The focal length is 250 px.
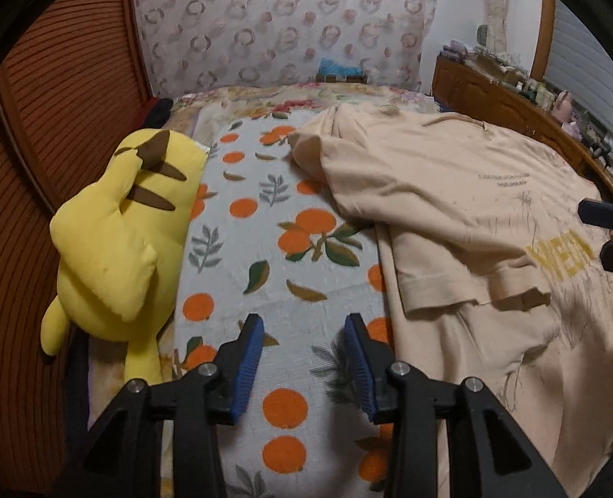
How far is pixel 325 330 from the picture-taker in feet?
0.403

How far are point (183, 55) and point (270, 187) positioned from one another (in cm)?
194.1

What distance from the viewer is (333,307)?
13.0 cm

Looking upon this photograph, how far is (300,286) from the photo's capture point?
0.452 ft

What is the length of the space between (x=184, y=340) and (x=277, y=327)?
0.051 m

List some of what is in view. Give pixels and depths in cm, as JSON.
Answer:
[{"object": "bed", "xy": [291, 271], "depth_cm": 14.4}]

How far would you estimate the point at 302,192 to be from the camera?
18.3 centimetres

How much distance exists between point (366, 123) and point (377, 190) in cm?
13.6

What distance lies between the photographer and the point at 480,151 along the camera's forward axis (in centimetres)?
23.7

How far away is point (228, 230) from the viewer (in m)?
0.162

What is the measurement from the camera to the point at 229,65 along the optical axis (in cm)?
142.8

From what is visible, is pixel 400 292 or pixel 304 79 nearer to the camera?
pixel 400 292

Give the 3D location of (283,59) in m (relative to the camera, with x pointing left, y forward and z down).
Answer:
(0.169, 1.470, -1.400)

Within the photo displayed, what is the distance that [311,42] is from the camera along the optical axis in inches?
54.51

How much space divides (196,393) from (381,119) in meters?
0.301

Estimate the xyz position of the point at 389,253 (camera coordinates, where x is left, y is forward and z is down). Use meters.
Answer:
(-0.050, 0.148, 0.002)

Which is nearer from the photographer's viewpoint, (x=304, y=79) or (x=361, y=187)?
(x=361, y=187)

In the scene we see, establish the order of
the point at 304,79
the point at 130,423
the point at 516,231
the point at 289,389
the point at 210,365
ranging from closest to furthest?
the point at 130,423 → the point at 210,365 → the point at 289,389 → the point at 516,231 → the point at 304,79
